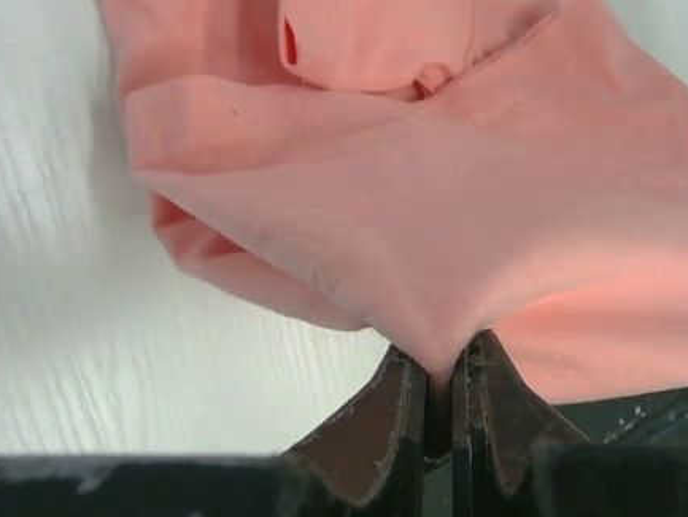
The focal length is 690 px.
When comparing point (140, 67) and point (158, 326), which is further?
point (158, 326)

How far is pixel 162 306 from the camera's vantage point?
10.44 inches

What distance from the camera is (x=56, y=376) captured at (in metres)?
0.250

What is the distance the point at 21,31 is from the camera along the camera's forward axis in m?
0.236

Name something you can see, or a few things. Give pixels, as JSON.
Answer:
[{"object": "cloth", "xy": [487, 190]}]

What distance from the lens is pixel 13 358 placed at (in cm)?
24.4

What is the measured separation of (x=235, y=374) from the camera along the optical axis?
281 mm

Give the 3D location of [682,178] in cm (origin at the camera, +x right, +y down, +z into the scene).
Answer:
(12.3, -2.9, 23.2)

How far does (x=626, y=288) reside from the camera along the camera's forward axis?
174 mm

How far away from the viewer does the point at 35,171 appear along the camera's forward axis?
24.1 cm

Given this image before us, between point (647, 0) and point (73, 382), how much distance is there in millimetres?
360

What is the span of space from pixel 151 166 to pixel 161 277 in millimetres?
45

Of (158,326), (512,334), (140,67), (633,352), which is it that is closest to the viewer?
(512,334)

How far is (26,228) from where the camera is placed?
9.50 inches

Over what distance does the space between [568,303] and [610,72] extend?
0.607ft

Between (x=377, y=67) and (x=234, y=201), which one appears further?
(x=377, y=67)

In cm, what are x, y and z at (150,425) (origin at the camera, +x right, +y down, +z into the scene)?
(-6.9, 6.1, 26.7)

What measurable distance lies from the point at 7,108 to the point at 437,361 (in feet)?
0.592
